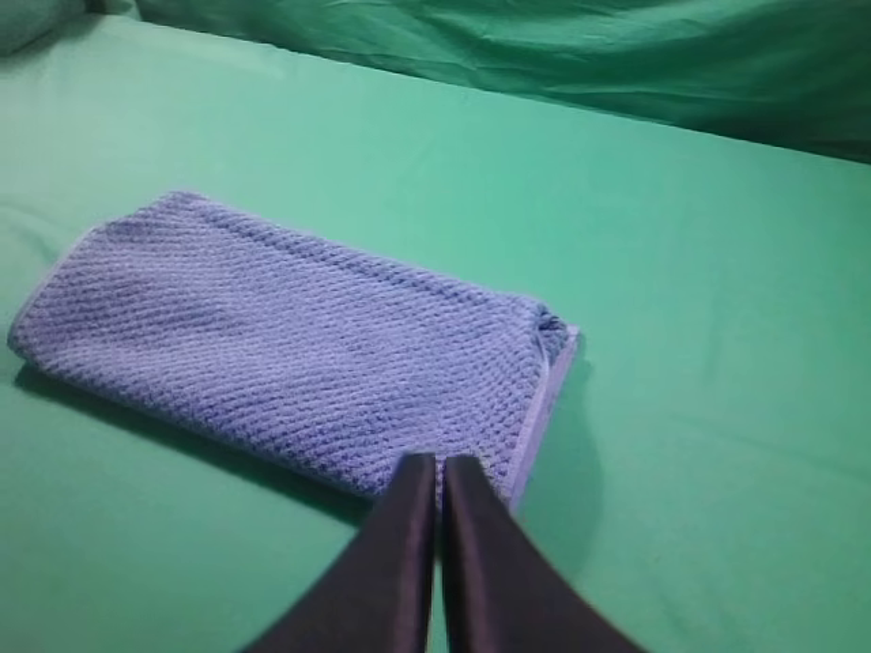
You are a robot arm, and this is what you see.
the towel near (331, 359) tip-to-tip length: 391 millimeters
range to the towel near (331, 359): 483 millimeters
